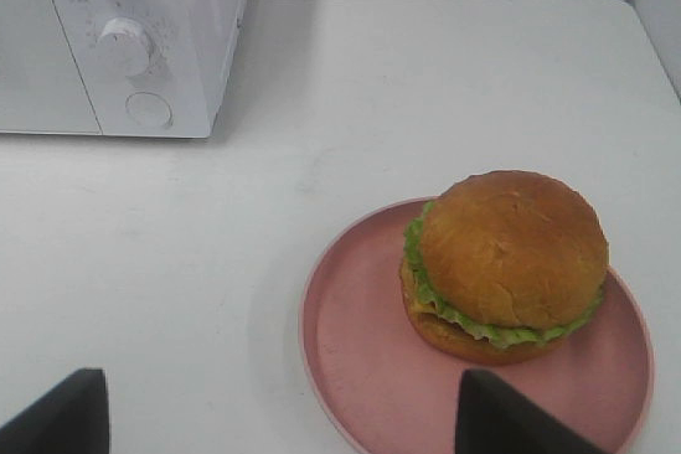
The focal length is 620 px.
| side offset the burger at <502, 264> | 0.120 m right. |
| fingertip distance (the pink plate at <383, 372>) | 0.283 m. |
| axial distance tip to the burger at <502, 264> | 0.201 m. |
